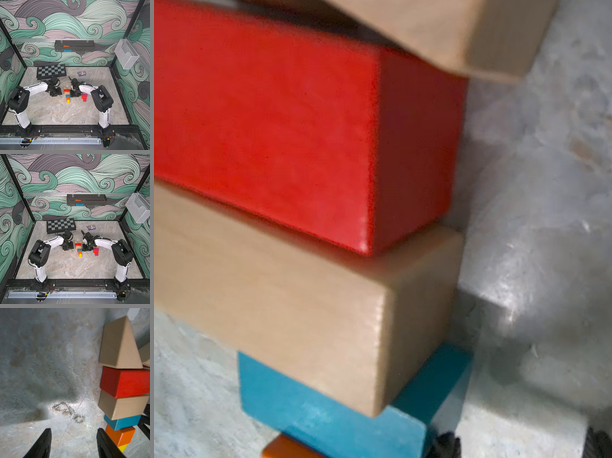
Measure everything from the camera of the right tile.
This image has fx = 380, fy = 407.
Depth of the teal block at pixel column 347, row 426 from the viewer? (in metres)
Somewhere near 0.090 metres.
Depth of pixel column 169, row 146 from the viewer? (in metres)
Somewhere near 0.086 metres.
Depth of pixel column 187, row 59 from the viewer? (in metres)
Somewhere near 0.078 metres.
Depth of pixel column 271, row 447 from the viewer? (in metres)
Somewhere near 0.103 metres.
